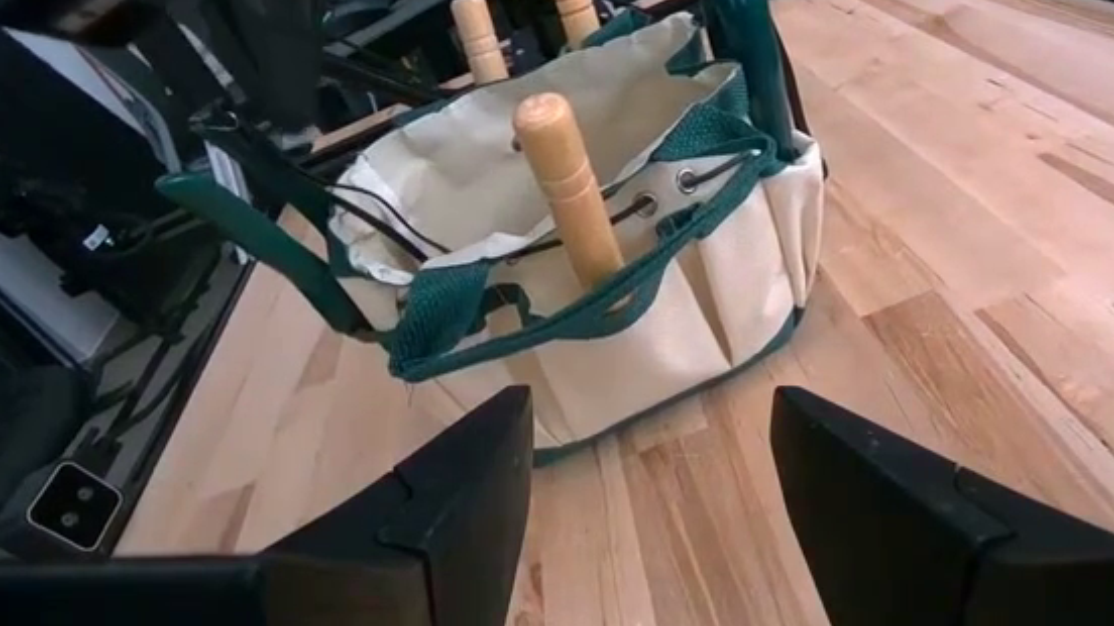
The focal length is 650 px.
the bag breadth	0.196 m
the bag z distance from camera	0.237 m
